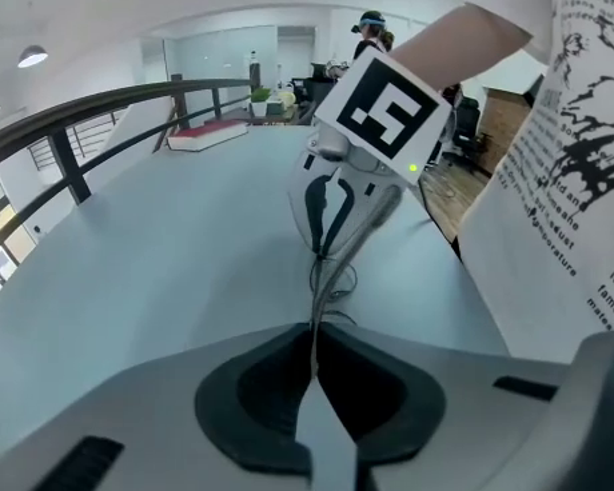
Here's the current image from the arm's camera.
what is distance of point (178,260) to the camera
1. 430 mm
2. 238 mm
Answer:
2. 238 mm
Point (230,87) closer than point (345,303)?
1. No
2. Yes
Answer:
1. No
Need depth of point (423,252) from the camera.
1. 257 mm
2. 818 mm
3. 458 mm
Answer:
1. 257 mm
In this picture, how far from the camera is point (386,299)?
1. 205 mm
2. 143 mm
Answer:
1. 205 mm
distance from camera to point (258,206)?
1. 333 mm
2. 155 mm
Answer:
1. 333 mm
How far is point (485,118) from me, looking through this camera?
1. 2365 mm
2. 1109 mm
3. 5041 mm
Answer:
1. 2365 mm
